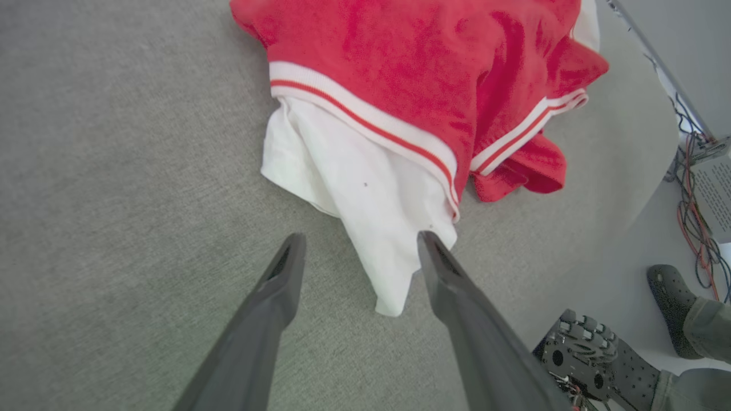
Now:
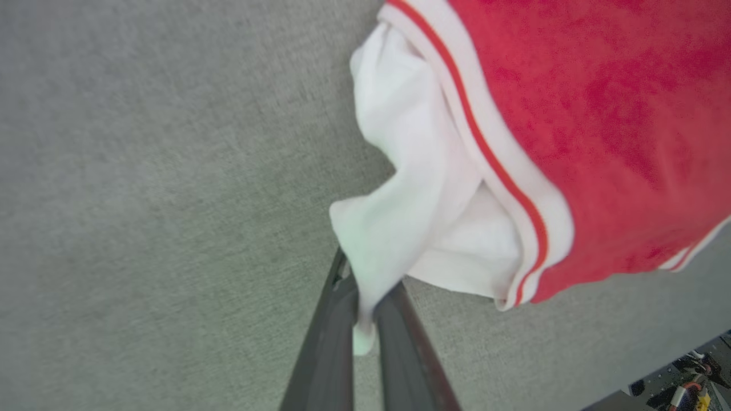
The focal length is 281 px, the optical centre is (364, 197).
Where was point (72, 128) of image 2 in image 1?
out of view
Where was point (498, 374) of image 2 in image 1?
out of view
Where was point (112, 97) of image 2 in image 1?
out of view
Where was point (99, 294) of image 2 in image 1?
out of view
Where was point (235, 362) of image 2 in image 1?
out of view
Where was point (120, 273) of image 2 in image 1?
out of view
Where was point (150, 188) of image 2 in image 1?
out of view
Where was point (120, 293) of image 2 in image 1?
out of view
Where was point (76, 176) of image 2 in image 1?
out of view
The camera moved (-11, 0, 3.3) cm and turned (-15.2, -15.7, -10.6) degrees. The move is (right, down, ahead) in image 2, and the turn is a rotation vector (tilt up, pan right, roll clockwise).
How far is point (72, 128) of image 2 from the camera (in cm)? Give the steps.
Match in image 1: out of view, so can't triangulate
Depth by eye ≈ 10.8 cm
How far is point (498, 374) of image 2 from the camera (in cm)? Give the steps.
Match in image 1: out of view, so can't triangulate
Depth by eye ≈ 13.4 cm
